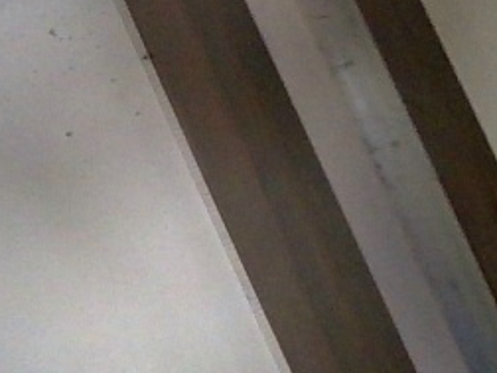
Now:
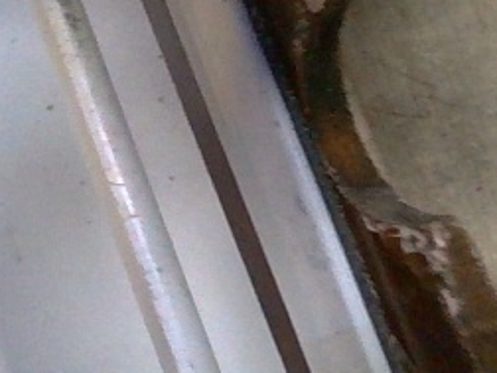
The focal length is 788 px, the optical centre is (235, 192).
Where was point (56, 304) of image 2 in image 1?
out of view
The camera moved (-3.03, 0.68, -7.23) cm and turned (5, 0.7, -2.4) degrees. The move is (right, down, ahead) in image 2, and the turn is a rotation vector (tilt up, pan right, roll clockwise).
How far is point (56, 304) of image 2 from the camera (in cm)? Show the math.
Same point in image 1: out of view, so can't triangulate
Estimated depth ~ 29.6 cm
